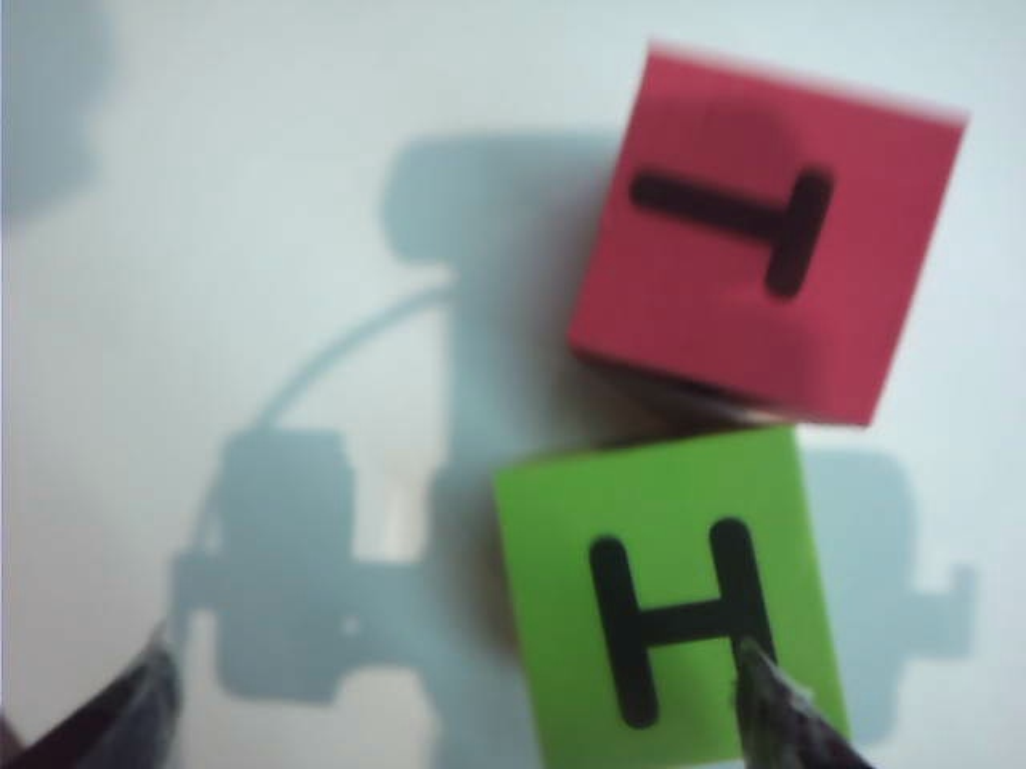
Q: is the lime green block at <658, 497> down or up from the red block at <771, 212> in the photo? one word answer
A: Down
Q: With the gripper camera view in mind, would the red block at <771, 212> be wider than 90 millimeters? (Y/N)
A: N
